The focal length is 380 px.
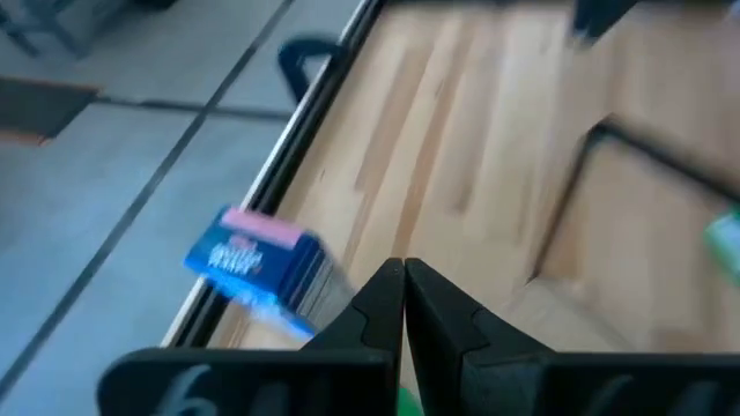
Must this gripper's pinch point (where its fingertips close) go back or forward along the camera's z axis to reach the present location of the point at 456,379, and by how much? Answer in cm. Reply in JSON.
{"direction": "back", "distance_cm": 4.7}

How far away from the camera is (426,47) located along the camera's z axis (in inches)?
18.80

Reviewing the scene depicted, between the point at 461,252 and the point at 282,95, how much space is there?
1.90 m

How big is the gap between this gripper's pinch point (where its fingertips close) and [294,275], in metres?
0.10

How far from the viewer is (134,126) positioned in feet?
6.99

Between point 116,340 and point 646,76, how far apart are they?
166.9 centimetres

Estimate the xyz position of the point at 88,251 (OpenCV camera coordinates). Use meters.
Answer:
(-1.252, 0.173, 1.634)

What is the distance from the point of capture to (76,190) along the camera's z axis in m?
1.90

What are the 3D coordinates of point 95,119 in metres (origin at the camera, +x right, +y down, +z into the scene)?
(-1.687, -0.564, 2.257)

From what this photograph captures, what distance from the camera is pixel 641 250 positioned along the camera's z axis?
283mm

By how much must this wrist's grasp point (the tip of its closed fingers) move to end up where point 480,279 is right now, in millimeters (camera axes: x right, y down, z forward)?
(75, 34, 188)

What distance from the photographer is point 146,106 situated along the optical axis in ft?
7.28

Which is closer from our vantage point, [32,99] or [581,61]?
[581,61]

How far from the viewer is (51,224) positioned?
1.78m

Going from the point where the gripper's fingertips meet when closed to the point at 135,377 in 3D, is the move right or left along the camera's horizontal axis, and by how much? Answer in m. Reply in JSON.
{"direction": "left", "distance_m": 0.033}

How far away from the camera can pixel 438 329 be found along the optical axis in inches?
2.75

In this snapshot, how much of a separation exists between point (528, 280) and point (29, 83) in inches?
143.90

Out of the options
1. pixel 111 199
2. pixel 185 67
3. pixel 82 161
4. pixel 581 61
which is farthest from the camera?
pixel 185 67

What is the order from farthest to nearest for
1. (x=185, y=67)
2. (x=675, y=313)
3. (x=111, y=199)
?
1. (x=185, y=67)
2. (x=111, y=199)
3. (x=675, y=313)

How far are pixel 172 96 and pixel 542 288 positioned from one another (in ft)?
8.18

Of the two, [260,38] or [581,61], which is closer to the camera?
[581,61]

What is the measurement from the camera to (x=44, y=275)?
1.60m

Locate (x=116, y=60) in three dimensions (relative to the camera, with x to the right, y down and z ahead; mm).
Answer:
(-1827, -1080, 2642)

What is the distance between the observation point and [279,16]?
8.261 feet

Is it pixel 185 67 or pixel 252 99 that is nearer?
pixel 252 99

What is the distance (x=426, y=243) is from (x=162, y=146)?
204.8 centimetres

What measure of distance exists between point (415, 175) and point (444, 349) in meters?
0.31
